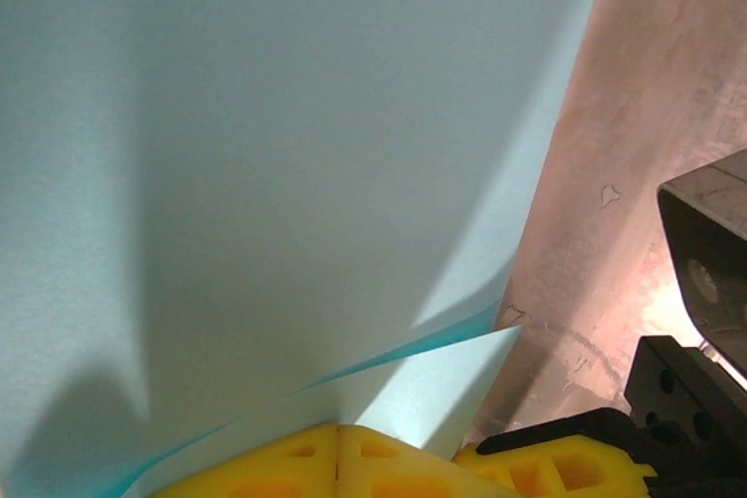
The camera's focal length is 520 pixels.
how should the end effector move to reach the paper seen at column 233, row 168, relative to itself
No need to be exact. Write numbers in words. One centimetre left, five centimetres up and one centimetre back.
